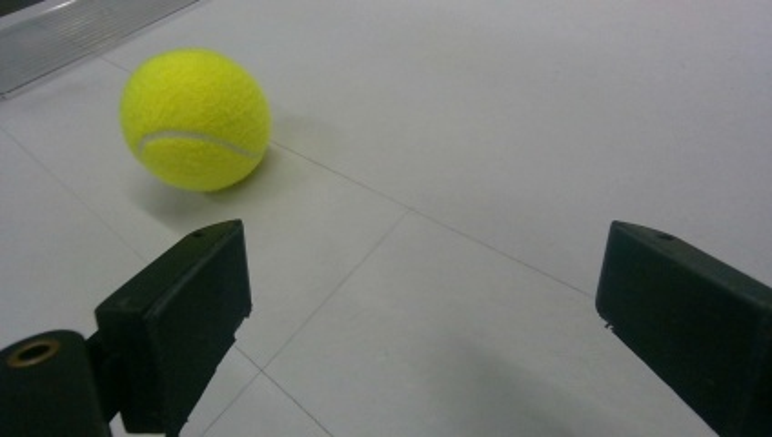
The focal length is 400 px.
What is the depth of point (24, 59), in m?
0.344
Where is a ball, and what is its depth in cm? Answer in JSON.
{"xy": [195, 119], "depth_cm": 16.6}
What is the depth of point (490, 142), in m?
0.209
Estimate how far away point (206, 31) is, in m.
0.344
